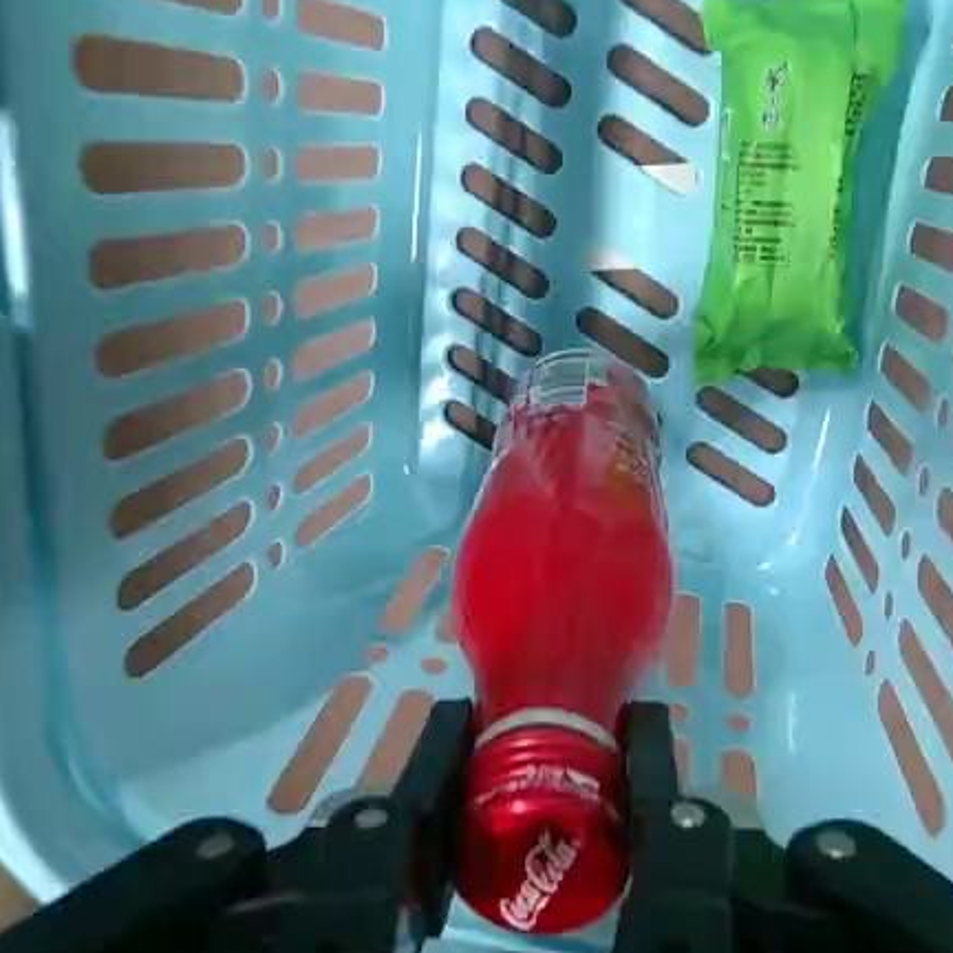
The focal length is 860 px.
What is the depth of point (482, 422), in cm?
32.8
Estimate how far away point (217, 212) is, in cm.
20.5
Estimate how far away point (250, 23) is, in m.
0.20
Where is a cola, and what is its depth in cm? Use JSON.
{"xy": [557, 550], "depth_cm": 16.4}
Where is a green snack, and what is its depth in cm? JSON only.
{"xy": [801, 173], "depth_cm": 25.0}
